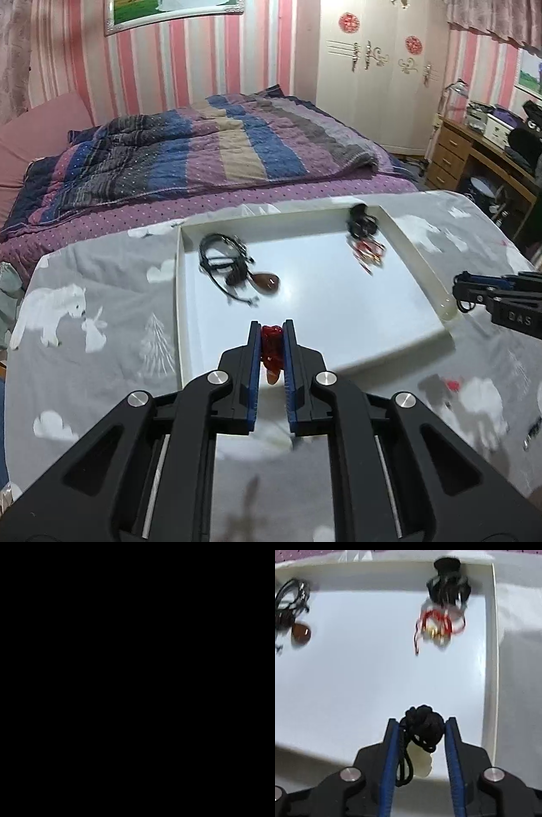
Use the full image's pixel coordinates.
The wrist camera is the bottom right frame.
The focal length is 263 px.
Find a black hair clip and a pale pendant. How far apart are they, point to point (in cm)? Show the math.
Black hair clip: at (449, 584), depth ≈ 28.1 cm
Pale pendant: at (423, 733), depth ≈ 11.6 cm
Gap across the image ≈ 11.9 cm
Depth gap = 28.1 - 11.6 = 16.5 cm
Straight-line distance = √(gap across the image² + depth gap²) = √(11.9² + 16.5²) = 20.3 cm
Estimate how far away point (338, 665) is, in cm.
26.9
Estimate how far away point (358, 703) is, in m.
0.242
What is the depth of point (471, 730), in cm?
21.7
